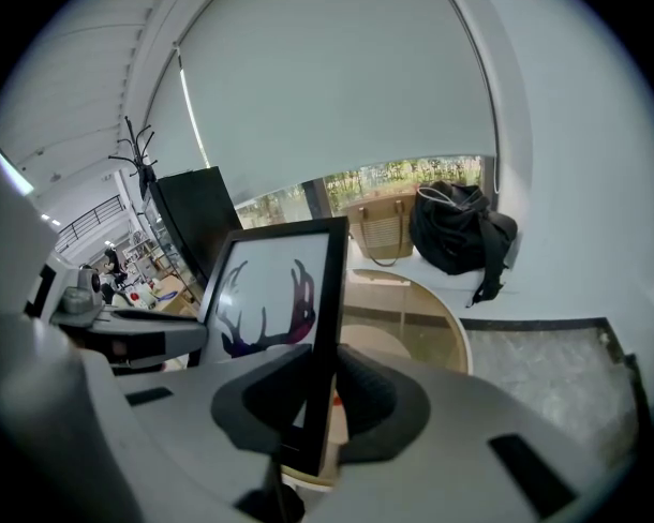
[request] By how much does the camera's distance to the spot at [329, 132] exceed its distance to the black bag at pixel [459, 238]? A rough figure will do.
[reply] About 7 inches
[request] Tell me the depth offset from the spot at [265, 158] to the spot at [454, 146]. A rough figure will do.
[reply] About -14 inches
